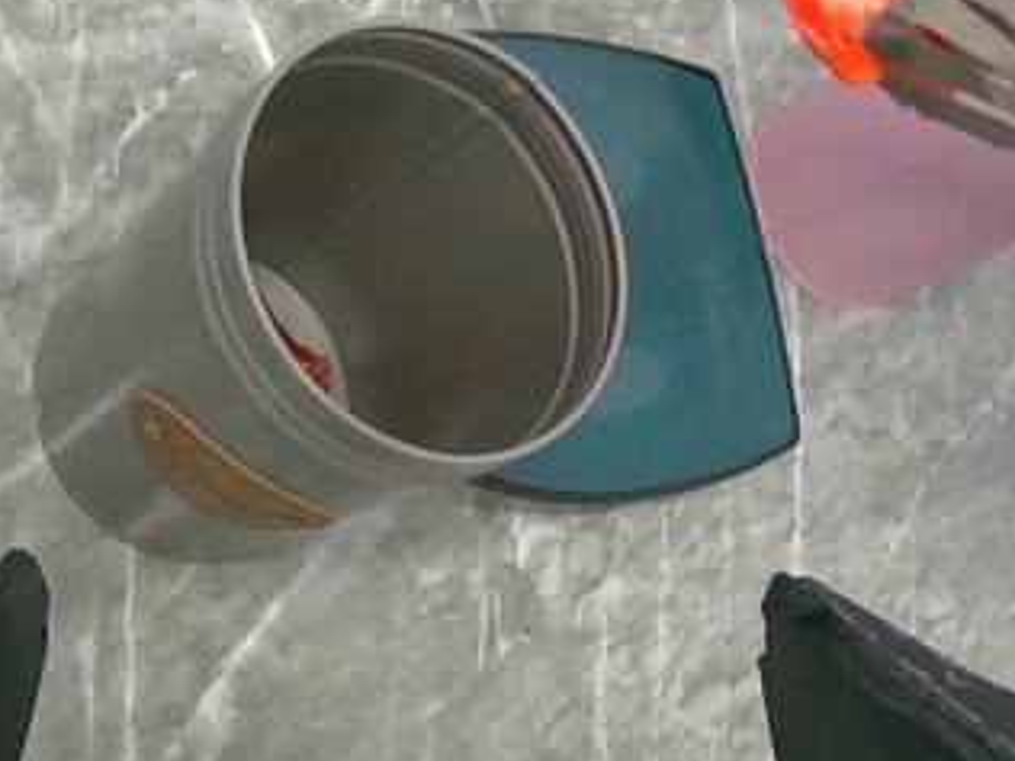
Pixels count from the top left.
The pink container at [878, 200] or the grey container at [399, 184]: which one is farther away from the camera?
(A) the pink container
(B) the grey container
A
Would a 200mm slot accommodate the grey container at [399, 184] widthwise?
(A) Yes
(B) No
A
